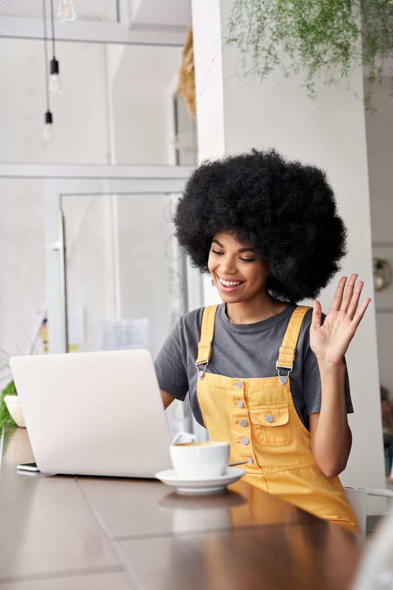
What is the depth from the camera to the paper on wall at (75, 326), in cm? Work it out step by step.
Edge pixels: (75, 308), (76, 344)
Actual span across the view ~ 22.6 cm
Apparent span = sqrt((76 - 75)**2 + (344 - 308)**2) = 36 px
Focal length ~ 570 px
Depth = focal length * actual span / apparent span = 570 * 22.6 / 36 = 357.8 cm
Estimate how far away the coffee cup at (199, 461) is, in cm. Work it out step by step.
Edge pixels: (170, 458), (229, 458)
Actual span across the view ~ 9.3 cm
Apparent span = 229 - 170 = 59 px
Depth = focal length * actual span / apparent span = 570 * 9.3 / 59 = 89.8 cm
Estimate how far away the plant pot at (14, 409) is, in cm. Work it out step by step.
Edge pixels: (11, 394), (19, 426)
Actual span across the view ~ 11.3 cm
Apparent span = sqrt((19 - 11)**2 + (426 - 394)**2) = 33 px
Depth = focal length * actual span / apparent span = 570 * 11.3 / 33 = 195.2 cm
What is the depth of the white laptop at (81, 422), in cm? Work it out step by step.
Edge pixels: (23, 414), (164, 414)
Actual span across the view ~ 26.1 cm
Apparent span = 164 - 23 = 141 px
Depth = focal length * actual span / apparent span = 570 * 26.1 / 141 = 105.5 cm
